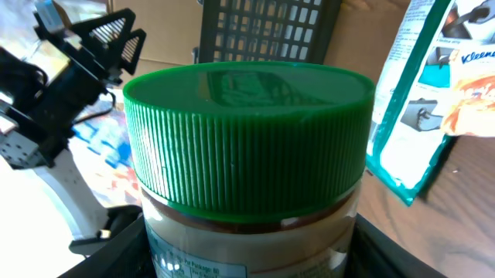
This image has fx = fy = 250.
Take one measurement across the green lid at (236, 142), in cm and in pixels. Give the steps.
Actual size ≈ 5.9 cm
Edges: (131, 142), (366, 142)
Apparent size = 366 − 131 = 235 px
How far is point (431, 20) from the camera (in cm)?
26.7
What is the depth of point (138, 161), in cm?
6.4
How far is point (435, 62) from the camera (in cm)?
25.7
